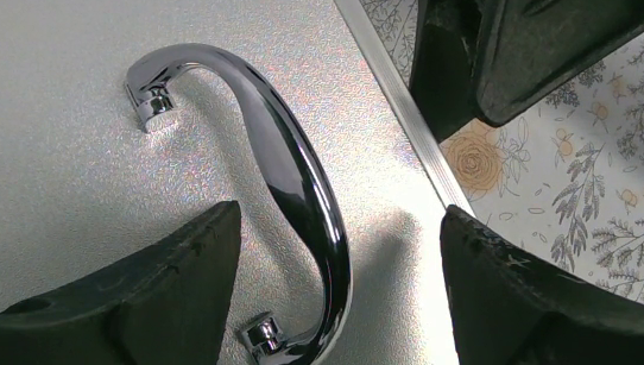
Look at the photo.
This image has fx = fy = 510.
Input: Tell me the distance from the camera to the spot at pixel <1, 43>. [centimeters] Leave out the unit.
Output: 15.4
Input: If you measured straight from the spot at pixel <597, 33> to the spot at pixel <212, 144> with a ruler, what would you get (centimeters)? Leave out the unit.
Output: 12.4
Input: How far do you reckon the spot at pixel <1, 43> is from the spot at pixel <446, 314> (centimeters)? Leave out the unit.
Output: 16.3
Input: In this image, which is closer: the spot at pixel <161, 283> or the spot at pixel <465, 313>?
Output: spot at pixel <161, 283>
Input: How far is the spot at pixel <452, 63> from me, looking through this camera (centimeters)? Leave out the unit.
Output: 20.7
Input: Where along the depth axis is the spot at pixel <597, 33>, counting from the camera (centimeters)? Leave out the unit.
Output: 15.0
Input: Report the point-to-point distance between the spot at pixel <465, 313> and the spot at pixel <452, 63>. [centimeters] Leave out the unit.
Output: 12.1
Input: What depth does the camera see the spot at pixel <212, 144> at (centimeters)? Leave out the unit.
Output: 16.3
